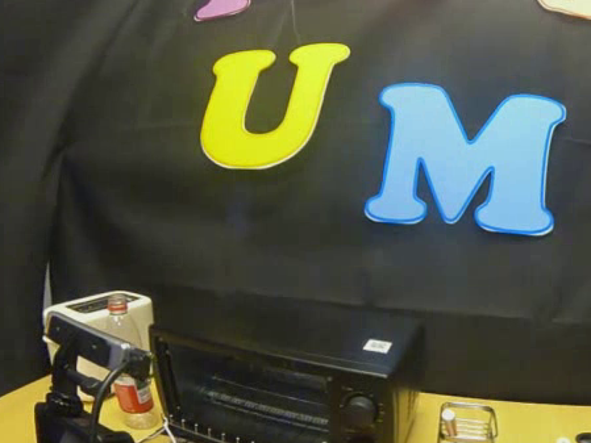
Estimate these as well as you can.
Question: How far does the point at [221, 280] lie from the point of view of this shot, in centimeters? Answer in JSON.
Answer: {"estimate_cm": 90.6}

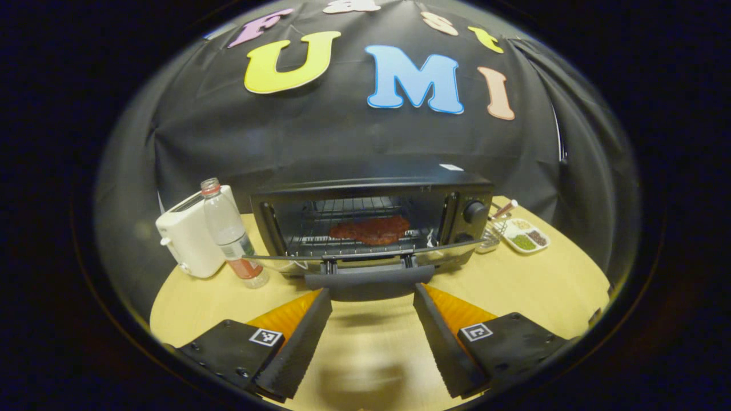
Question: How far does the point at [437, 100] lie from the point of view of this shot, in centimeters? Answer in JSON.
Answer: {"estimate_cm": 51.3}

